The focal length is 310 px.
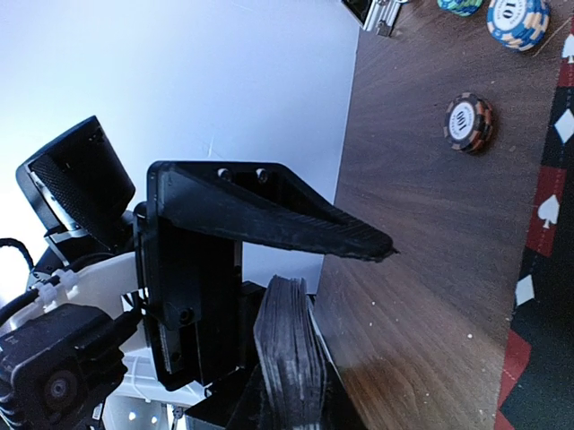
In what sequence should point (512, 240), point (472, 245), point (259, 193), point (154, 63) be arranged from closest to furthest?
point (259, 193) < point (512, 240) < point (472, 245) < point (154, 63)

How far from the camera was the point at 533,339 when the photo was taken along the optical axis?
10.6cm

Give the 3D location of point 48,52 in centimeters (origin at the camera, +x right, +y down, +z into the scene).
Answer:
(-46.8, -30.8, 39.9)

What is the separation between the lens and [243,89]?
0.473 m

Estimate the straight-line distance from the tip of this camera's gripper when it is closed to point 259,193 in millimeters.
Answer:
65

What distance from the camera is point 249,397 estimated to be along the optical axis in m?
0.067

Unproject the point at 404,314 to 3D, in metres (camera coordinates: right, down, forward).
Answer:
(0.094, 0.086, 0.234)

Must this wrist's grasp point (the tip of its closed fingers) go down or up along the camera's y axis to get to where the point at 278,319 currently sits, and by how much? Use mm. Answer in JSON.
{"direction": "up", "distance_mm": 22}

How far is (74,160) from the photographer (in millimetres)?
138

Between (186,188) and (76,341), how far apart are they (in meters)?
0.068

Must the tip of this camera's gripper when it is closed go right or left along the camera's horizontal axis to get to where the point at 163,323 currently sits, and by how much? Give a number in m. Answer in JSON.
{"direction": "left", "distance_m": 0.058}

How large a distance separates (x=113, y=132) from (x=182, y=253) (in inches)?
18.40

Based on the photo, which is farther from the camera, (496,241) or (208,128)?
(208,128)

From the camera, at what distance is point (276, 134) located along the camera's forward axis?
1.631 ft

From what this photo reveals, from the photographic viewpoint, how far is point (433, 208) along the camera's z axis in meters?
0.216

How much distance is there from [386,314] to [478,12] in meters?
0.267

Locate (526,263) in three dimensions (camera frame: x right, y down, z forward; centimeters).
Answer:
(11.9, 2.6, 12.1)

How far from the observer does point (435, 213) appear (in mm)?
214

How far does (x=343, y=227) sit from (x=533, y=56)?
15.5 cm

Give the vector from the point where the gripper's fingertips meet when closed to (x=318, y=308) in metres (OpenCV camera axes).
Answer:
(0.042, 0.101, 0.382)

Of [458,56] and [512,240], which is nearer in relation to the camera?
[512,240]

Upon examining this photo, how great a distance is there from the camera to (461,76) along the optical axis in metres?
0.187

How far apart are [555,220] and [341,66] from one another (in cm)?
44.5

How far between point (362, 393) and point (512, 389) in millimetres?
197

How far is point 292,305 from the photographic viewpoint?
0.309 feet

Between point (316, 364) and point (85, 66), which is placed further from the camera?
point (85, 66)

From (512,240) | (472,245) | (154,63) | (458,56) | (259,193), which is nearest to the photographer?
(259,193)
